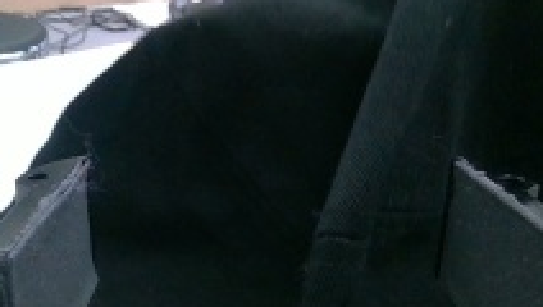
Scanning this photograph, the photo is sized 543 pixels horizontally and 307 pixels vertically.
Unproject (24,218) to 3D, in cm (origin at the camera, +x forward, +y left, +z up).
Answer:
(7.7, 3.6, -0.9)

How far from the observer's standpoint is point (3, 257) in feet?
0.22

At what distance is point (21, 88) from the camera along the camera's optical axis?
413 mm

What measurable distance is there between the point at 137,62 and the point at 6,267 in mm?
107

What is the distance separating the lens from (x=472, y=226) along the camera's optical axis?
98mm

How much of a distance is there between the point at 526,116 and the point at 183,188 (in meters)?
0.10

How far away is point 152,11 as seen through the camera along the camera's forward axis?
2.97 m

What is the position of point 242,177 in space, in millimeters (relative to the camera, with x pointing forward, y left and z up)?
(168, 9, -7)

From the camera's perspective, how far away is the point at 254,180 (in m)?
0.17

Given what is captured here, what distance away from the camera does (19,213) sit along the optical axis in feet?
0.26

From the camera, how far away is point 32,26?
4.083 ft

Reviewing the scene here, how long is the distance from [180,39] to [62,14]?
2869 mm

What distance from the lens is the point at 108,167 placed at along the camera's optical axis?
168mm

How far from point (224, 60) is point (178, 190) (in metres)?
0.04

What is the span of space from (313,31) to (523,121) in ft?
0.21

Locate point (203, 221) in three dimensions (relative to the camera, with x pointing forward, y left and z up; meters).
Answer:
(0.168, 0.021, -0.021)

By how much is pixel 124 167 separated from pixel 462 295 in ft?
0.35

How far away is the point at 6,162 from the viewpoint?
0.32 metres
